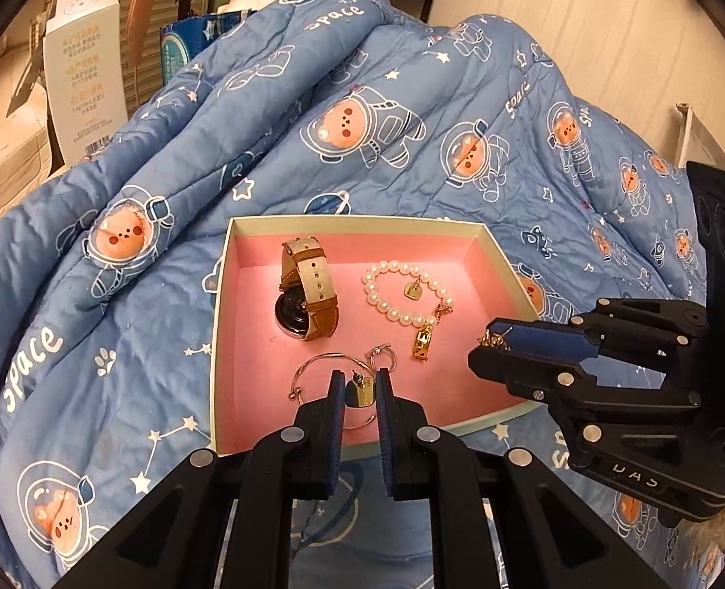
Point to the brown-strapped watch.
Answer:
[306, 296]

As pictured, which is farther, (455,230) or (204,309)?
(455,230)

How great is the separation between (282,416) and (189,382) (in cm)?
6.0

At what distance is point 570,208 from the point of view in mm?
361

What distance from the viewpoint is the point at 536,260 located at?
0.970 feet

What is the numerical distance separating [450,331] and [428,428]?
0.478 ft

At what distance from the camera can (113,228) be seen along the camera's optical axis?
15.1cm

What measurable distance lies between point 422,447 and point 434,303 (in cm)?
16.6

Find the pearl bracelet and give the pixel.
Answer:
(404, 296)

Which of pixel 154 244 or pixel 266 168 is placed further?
pixel 266 168

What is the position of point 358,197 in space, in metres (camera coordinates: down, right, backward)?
(-0.092, -0.003, -0.274)

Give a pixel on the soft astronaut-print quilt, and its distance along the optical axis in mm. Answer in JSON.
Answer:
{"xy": [118, 314], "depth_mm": 159}

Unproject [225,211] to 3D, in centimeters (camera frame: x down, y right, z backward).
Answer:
(-7.1, -11.5, -22.6)

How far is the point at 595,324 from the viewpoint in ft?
0.370

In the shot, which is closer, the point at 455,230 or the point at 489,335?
the point at 489,335

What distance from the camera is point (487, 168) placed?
29.4 cm

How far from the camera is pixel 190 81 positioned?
216 mm

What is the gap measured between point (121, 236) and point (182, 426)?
0.134 meters

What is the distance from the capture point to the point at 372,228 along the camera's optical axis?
0.700 ft

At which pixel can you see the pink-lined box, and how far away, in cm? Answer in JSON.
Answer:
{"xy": [219, 324], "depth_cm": 13.5}

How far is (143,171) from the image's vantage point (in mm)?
161
